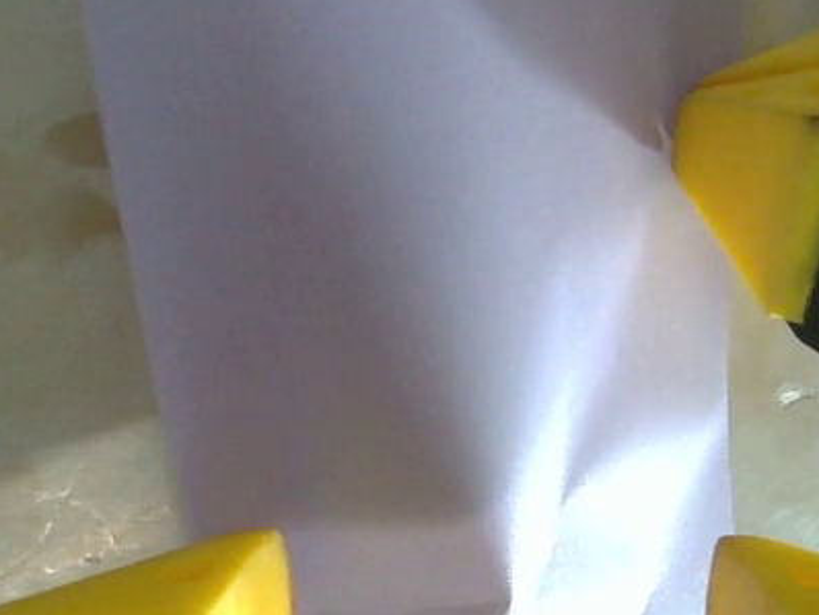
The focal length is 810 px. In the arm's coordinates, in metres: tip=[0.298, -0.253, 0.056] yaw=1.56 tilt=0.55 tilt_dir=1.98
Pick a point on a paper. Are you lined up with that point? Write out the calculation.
Paper: at (431, 276)
Spot straight below the gripper: (385, 453)
Error right in the image ≈ 0.008 m
Error up in the image ≈ 0.027 m
Image right, in the arm's axes = (cos(yaw), sin(yaw)) = (cos(1.56), sin(1.56)) = (0.011, 1.000)
Image up, in the arm's axes = (-sin(yaw), cos(yaw)) = (-1.000, 0.011)
Move = error right · image right + error up · image up = 0.008 · (0.011, 1.000) + 0.027 · (-1.000, 0.011) = (-0.027, 0.008) m
Goal = tip + move = (0.298, -0.253) + (-0.027, 0.008) = (0.271, -0.245) m
Length of the move = √((-0.027)² + 0.008²) = 0.028 m
Lined up (within 0.02 m)? 0.028 ≥ 0.02, so no
